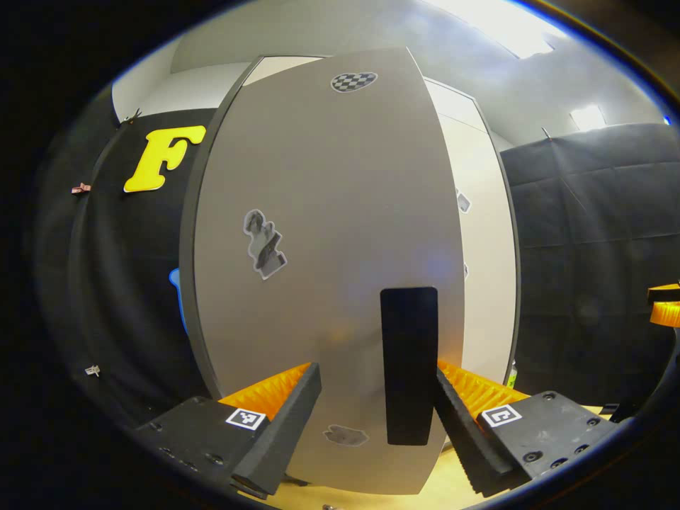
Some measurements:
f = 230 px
[request] Quick one: depth of the spot at column 343, row 178? I need it in cm. No need to be exact. Return JSON.
[reply] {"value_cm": 18}
[request] Give me the direct distance from the spot at column 355, row 286 to the spot at column 319, row 347. I need it in cm. No need to be exact. Return JSON.
[reply] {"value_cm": 7}
[request] Give me the direct distance from the spot at column 559, row 314 to the spot at column 222, row 241. I need it in cm. No need to be exact. Return JSON.
[reply] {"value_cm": 135}
[request] Find which of the spot at column 559, row 314 and the spot at column 355, row 286 lies farther from the camera. Return JSON.
[reply] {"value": "spot at column 559, row 314"}
[request] I need to know which is nearer the camera, the spot at column 319, row 347 or the spot at column 222, row 241. Return JSON.
[reply] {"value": "spot at column 319, row 347"}
